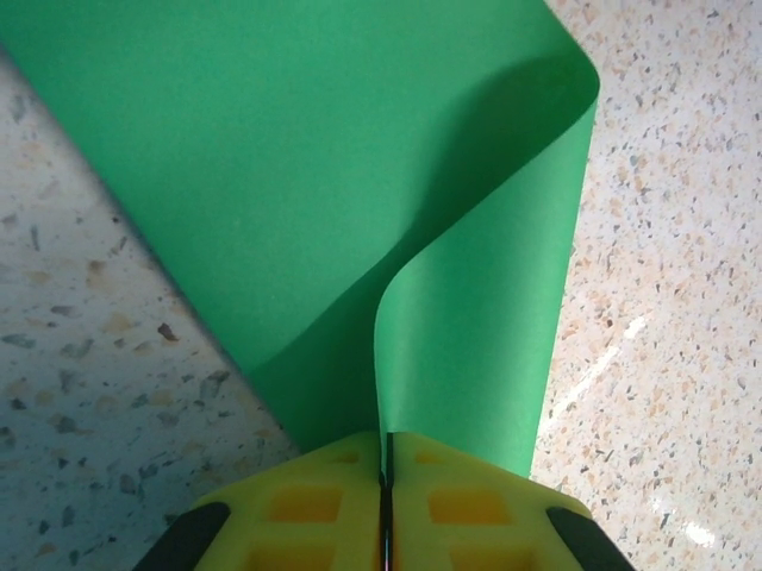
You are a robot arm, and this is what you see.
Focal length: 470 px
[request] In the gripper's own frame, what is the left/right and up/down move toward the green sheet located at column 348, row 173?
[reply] left 0.3 in and up 2.0 in
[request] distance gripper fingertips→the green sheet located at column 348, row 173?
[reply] 2.2 in
